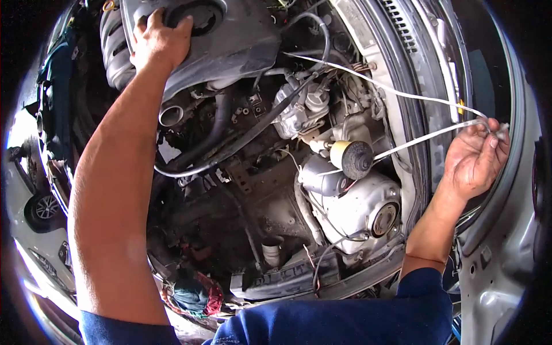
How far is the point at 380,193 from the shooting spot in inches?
13.01

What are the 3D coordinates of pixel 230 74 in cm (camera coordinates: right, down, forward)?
(-9.1, -20.7, 29.4)

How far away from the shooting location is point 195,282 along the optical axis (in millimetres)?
371

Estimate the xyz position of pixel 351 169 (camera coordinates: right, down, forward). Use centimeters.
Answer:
(10.3, -1.5, 23.1)

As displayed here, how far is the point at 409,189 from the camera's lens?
316mm

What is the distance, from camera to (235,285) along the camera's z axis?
0.382 metres

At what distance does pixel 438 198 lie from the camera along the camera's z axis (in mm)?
196

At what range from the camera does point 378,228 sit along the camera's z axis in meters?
0.339

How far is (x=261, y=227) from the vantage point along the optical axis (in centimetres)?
50.7

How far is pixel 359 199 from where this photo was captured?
339 millimetres

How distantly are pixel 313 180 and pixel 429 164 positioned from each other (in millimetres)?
221

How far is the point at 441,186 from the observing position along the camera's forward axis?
187 mm

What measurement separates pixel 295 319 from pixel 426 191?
325 mm

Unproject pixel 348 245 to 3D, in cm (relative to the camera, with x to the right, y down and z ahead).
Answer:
(16.3, 14.8, 35.8)
